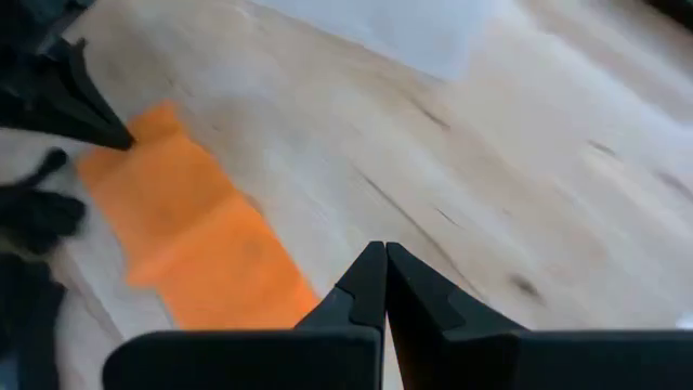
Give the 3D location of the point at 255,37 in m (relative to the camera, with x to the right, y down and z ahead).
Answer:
(-0.080, -0.133, 0.289)

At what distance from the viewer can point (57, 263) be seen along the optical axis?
28.4 cm

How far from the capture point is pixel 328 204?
0.845ft

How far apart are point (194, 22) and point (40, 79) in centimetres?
12.5

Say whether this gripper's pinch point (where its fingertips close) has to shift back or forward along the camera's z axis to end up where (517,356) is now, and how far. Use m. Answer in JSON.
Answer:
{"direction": "back", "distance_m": 0.073}

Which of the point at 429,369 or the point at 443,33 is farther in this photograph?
the point at 443,33

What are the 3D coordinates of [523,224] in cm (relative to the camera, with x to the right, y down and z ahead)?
(11.6, 1.9, 23.5)

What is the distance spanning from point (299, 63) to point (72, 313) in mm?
269

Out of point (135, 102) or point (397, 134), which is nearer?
point (397, 134)

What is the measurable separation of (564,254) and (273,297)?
201mm

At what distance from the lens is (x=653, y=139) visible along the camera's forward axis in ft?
0.757

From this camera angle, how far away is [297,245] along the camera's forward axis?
10.09 inches

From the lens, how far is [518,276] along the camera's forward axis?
23.0 cm

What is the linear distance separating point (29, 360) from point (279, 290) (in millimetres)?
196

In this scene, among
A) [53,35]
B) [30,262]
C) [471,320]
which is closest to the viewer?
[471,320]

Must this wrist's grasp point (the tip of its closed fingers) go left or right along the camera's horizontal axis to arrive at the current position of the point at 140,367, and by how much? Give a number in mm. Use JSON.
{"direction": "left", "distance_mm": 32}

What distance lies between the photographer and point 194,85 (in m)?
0.290

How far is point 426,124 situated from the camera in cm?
25.6

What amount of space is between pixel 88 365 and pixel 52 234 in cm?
10.8

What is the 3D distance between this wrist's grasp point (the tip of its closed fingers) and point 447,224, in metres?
0.144

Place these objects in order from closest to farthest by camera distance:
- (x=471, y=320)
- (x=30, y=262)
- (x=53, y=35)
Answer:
1. (x=471, y=320)
2. (x=53, y=35)
3. (x=30, y=262)

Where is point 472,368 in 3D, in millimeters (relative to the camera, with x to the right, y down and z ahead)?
(16, 23, 46)

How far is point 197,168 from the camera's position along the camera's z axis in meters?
0.278

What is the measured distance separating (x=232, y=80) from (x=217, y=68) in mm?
18

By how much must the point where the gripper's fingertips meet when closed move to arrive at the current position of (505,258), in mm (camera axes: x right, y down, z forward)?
(92, 22, 124)

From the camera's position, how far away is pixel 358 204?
0.834 ft

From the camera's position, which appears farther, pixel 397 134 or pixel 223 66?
pixel 223 66
